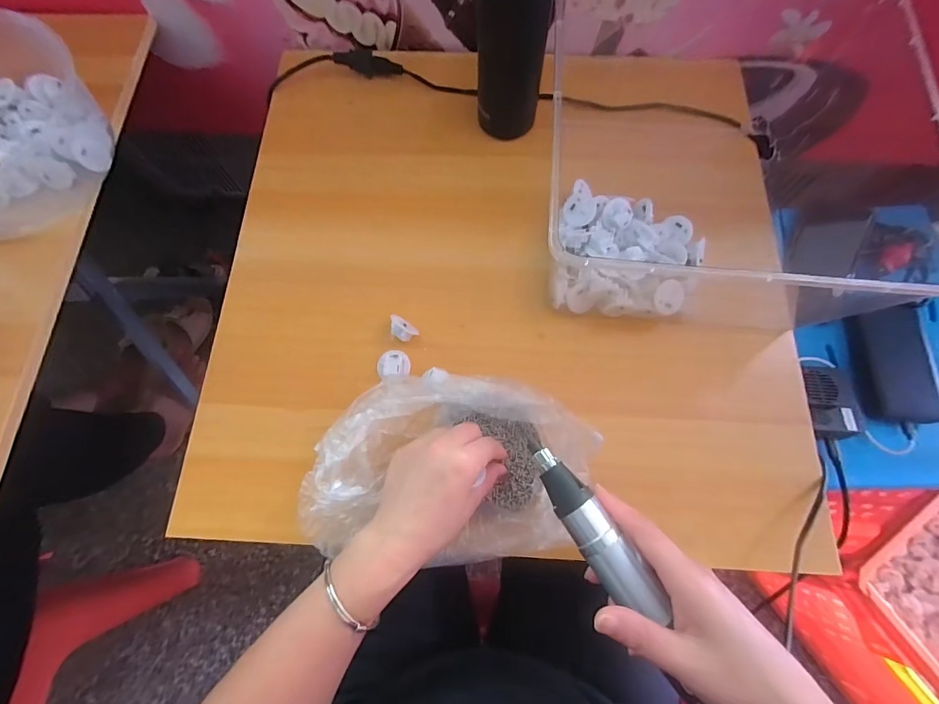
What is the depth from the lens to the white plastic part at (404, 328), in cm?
39.3
